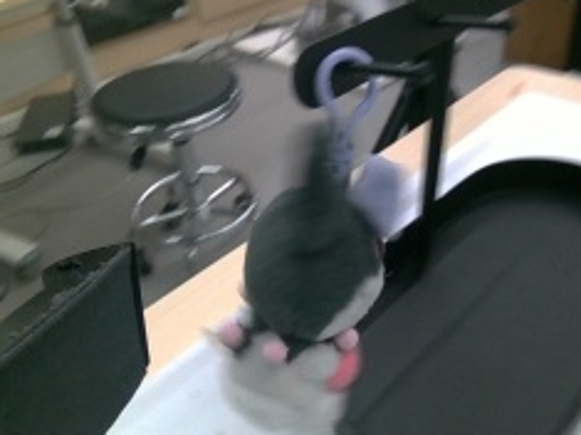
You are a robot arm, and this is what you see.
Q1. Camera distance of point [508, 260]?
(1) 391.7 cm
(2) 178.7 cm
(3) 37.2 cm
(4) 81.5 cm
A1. 3

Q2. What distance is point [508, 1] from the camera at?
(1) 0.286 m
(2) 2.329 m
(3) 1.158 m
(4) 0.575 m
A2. 1

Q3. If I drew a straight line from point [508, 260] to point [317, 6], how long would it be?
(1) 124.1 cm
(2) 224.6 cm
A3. 2

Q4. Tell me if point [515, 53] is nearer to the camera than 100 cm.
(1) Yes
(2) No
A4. 2

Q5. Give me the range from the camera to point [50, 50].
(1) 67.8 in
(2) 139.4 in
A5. 1

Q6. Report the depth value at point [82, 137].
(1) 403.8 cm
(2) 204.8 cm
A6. 2

